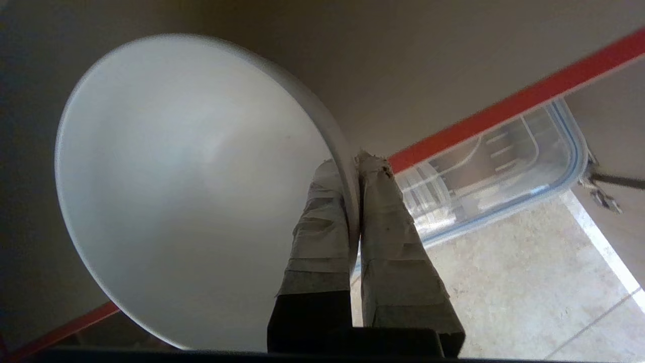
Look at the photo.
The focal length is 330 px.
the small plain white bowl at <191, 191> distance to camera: 17.7 cm
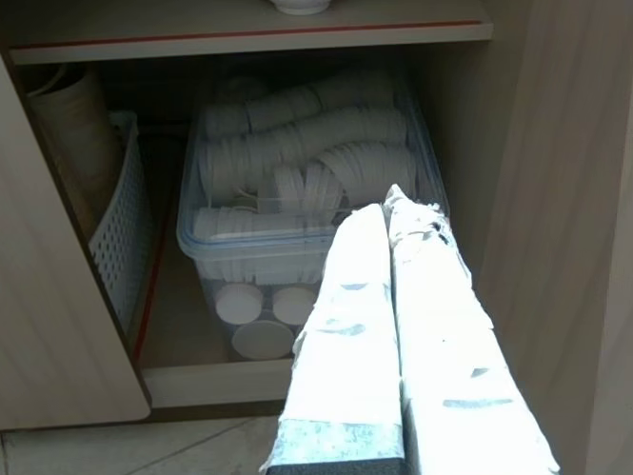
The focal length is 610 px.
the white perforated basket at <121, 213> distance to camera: 79.5 cm
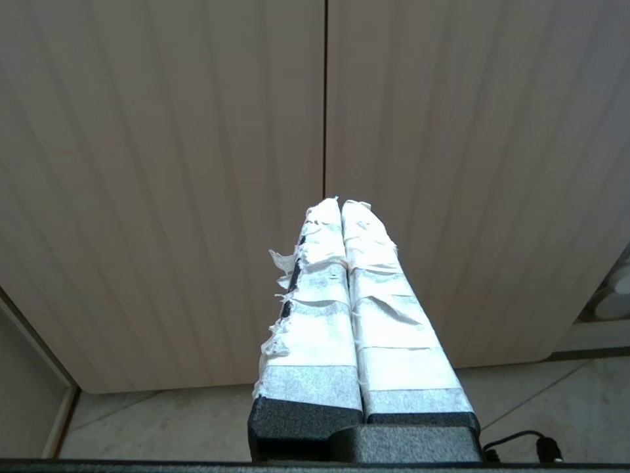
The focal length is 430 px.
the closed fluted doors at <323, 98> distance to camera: 40.8 cm
